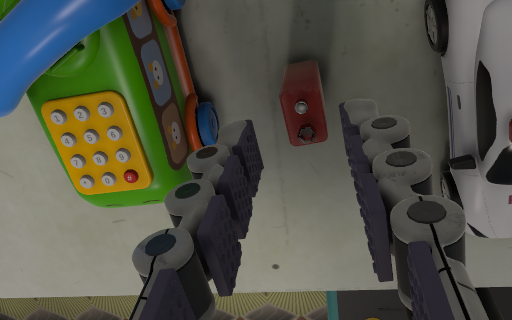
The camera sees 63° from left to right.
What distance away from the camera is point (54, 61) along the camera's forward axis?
0.151 m

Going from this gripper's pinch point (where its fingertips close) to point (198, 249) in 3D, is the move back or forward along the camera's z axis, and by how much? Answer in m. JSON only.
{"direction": "back", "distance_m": 0.036}

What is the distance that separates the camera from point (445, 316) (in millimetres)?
67

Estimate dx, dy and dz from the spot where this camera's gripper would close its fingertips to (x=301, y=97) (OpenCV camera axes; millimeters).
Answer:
(4, -26, 29)

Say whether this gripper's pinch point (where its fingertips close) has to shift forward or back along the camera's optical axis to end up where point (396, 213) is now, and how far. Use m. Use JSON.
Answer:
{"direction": "back", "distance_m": 0.058}

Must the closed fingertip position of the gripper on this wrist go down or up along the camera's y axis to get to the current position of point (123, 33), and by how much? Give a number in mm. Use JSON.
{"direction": "up", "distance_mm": 50}

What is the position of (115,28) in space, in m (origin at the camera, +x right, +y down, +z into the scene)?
(-0.055, -0.051, 0.162)

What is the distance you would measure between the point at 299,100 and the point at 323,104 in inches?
0.83

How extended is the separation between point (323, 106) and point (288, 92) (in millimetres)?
20

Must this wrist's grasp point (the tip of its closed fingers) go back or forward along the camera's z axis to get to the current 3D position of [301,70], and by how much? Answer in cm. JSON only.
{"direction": "forward", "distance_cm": 5.1}

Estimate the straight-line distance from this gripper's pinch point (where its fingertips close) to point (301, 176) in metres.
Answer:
0.100

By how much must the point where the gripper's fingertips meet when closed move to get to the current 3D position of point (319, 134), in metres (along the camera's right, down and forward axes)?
(0.013, -0.011, 0.036)

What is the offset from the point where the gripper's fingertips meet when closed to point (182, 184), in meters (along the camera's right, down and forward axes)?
(-0.038, 0.008, -0.023)

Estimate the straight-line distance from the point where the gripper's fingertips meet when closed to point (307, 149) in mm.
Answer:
91

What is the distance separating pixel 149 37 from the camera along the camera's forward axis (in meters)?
0.181

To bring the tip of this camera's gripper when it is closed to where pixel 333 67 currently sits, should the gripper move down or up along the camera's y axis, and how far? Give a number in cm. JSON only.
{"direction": "up", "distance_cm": 4.7}

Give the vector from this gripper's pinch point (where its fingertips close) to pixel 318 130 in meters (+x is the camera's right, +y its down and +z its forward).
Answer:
(0.012, -0.013, 0.035)

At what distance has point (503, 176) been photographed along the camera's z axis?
7.46 inches

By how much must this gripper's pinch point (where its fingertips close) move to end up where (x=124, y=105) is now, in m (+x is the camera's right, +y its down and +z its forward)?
(-0.070, -0.022, 0.024)

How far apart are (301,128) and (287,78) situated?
2.9 centimetres
